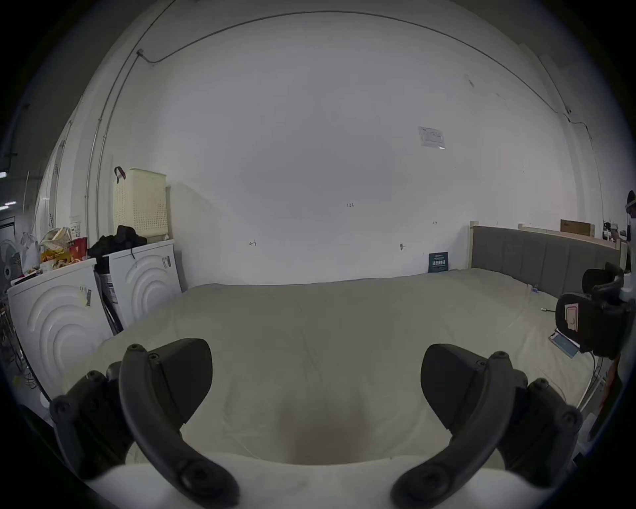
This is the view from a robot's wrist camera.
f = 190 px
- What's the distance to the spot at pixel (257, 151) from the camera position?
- 108.0 centimeters
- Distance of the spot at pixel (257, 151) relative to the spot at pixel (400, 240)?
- 111.9 centimeters
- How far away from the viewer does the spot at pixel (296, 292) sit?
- 99.8 centimeters
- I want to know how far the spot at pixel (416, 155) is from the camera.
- 106.4 centimeters
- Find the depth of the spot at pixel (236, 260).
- 120.4 centimeters
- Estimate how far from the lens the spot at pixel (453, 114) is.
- 97.4 centimeters
